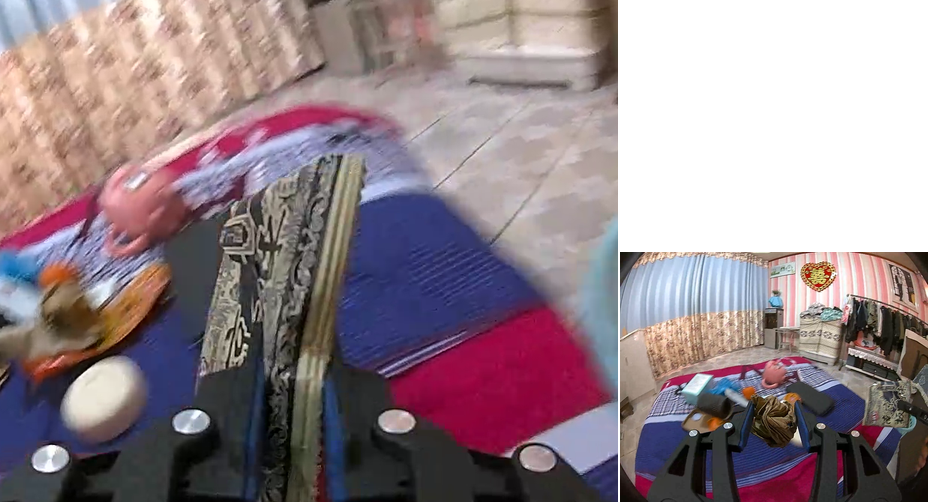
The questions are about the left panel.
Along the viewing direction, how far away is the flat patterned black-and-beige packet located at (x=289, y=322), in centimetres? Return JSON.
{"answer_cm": 10.4}
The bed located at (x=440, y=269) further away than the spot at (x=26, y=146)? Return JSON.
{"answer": false}
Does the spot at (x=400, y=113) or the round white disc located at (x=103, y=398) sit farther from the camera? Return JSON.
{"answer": "spot at (x=400, y=113)"}
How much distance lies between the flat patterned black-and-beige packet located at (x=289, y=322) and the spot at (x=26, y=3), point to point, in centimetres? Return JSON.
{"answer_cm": 258.1}
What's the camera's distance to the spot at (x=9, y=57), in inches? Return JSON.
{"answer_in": 73.1}
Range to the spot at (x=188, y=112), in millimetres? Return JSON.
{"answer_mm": 2636}
